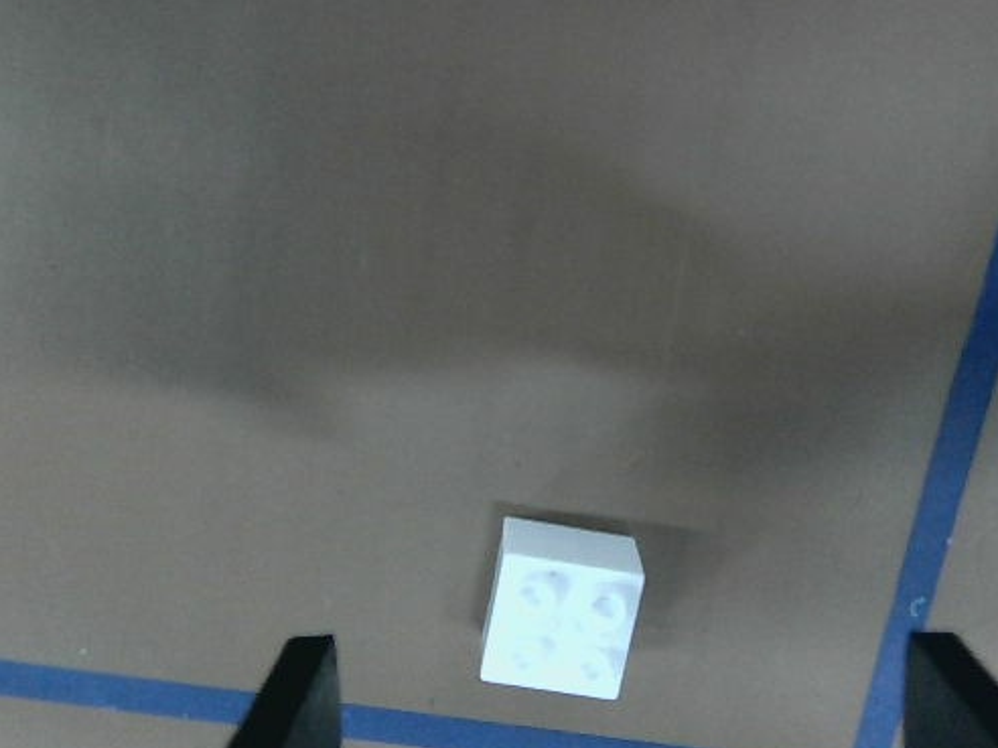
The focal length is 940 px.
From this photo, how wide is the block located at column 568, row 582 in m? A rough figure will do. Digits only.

0.03

